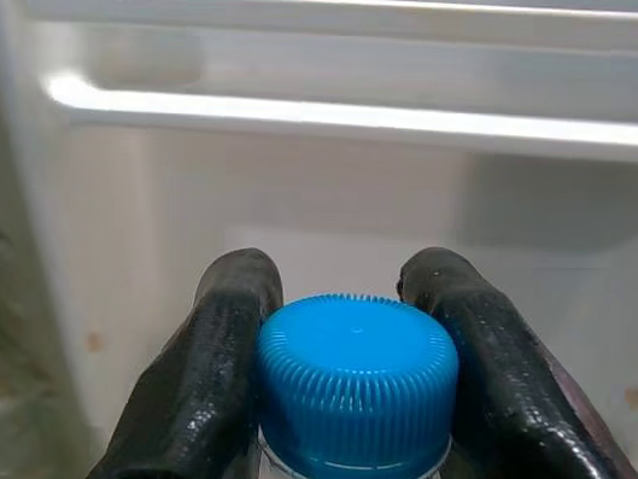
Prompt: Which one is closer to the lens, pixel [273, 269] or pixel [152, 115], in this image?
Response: pixel [273, 269]

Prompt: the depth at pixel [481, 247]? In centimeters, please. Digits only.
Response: 33.2

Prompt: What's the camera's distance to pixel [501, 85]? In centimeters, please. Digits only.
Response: 23.2

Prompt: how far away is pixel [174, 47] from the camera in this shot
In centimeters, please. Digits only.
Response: 23.9

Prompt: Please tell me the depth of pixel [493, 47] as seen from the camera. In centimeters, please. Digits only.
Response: 22.4

